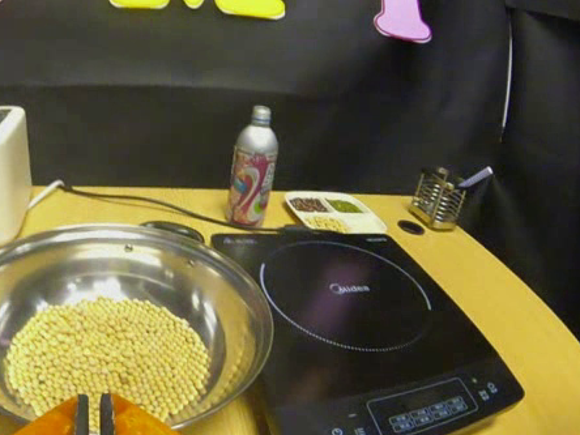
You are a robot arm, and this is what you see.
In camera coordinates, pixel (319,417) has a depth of 26.9 centimeters.
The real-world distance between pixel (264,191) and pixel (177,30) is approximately 34.5 centimeters.
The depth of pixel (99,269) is 37.3 centimeters.
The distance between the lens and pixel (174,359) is 32.7 centimeters.
